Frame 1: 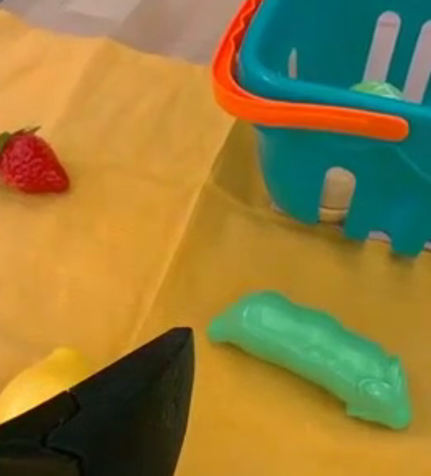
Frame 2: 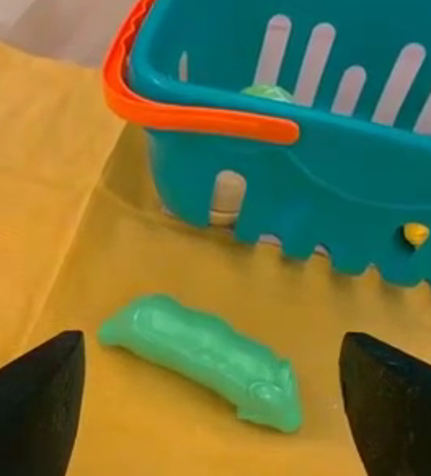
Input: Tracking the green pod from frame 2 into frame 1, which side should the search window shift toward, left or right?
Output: right
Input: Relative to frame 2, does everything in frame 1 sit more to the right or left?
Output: right
